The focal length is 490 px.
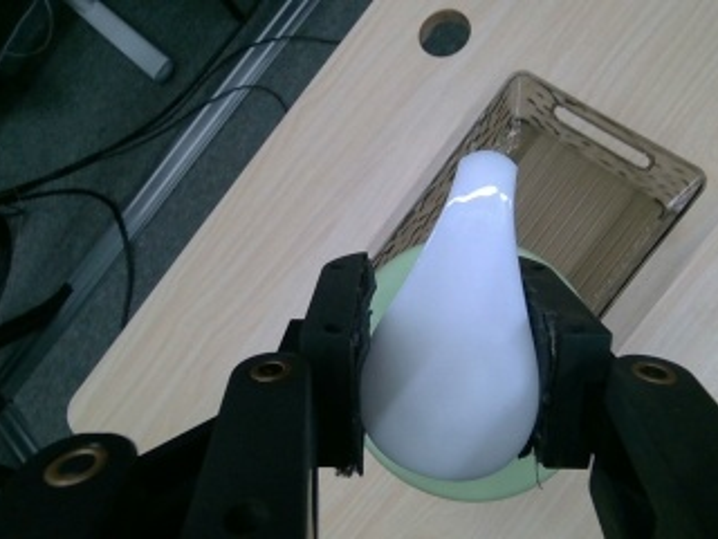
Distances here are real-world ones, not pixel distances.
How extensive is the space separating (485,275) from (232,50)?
138.4 centimetres

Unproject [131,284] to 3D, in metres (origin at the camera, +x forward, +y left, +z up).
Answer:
(1.299, 0.587, -0.038)

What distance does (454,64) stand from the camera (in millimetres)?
453

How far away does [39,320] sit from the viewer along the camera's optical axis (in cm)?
131.1

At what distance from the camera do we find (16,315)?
1.400 metres

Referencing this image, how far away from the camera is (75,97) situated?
1.445m

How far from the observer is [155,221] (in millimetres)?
1305

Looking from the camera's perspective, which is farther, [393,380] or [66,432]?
[66,432]

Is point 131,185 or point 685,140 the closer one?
point 685,140

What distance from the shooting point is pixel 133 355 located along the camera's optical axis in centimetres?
51.8

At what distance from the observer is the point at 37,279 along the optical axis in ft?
4.583

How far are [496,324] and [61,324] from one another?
150.5 cm

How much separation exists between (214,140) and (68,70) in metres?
0.562

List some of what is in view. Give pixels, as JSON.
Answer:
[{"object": "green bottle shoulder", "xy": [391, 270]}]

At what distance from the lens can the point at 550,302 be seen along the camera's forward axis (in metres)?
0.087

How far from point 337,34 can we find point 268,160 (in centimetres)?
86.8

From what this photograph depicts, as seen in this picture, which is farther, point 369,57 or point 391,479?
point 369,57

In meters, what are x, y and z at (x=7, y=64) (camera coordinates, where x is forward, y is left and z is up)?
(1.545, 1.065, 0.626)
